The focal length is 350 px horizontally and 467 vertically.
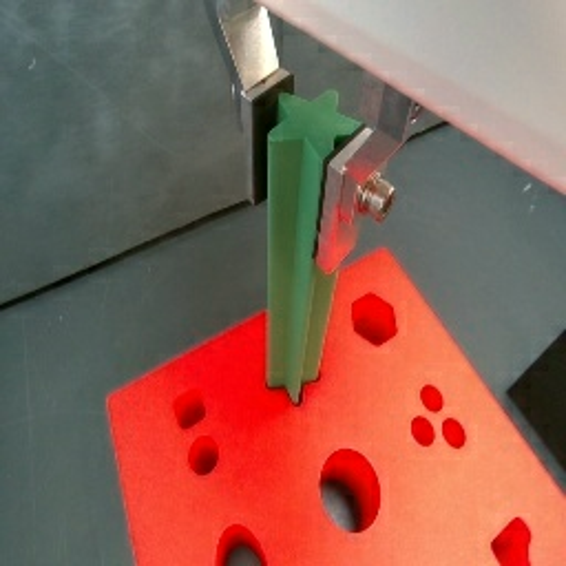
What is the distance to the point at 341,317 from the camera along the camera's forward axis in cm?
26.1

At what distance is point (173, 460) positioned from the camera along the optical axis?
209 mm

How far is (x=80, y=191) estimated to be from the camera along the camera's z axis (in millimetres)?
323

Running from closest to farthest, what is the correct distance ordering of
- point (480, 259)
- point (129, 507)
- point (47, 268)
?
1. point (129, 507)
2. point (47, 268)
3. point (480, 259)

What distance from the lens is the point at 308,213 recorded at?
133 millimetres

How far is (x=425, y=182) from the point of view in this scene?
1.357 feet

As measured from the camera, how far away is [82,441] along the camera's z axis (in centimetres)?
26.2

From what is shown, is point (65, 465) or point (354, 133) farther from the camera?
point (65, 465)

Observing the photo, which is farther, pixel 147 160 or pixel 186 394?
pixel 147 160

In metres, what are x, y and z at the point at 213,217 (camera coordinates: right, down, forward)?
(-0.068, -0.055, 0.375)

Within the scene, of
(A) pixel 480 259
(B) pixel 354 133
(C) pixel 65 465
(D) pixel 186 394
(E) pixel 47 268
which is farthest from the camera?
(A) pixel 480 259

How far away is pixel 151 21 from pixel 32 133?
13.4 centimetres

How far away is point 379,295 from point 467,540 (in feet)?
0.432

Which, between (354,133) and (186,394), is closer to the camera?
(354,133)

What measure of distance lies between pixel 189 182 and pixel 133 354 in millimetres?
142

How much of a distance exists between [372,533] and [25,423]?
262 mm

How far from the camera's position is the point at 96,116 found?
12.60 inches

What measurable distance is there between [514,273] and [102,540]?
1.326 feet

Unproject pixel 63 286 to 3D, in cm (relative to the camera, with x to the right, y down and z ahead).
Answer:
(-20.5, 0.1, 32.9)

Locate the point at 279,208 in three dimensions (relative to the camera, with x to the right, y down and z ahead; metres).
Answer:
(0.001, -0.023, 0.140)

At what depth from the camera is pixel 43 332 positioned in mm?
305

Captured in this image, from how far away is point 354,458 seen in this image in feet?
0.720

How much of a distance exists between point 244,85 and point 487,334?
0.295 metres
